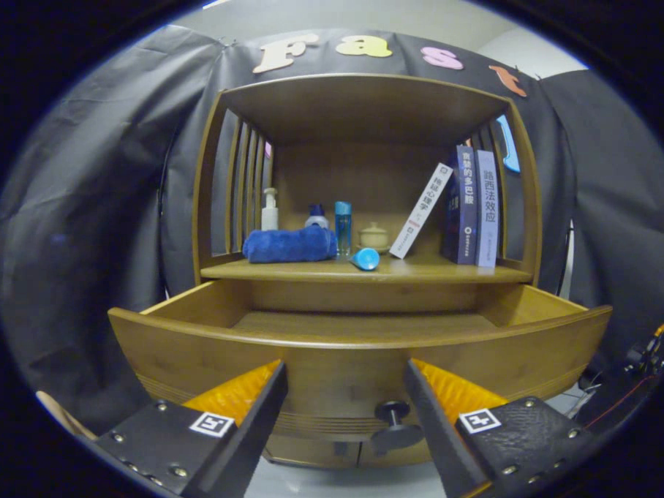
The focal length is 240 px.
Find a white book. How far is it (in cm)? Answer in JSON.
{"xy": [419, 214], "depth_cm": 46.0}
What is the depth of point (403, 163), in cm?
59.4
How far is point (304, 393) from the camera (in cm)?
15.7
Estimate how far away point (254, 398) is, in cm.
9.5
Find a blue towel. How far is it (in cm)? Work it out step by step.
Pixel: (308, 243)
Edge pixels: (243, 246), (336, 241)
Span in the image = √((336 − 243)² + (246 − 241)²) = 93 px
Actual span ≈ 16.7 cm
Depth = focal length × actual span / span in the image = 240 × 16.7 / 93 = 43.1 cm
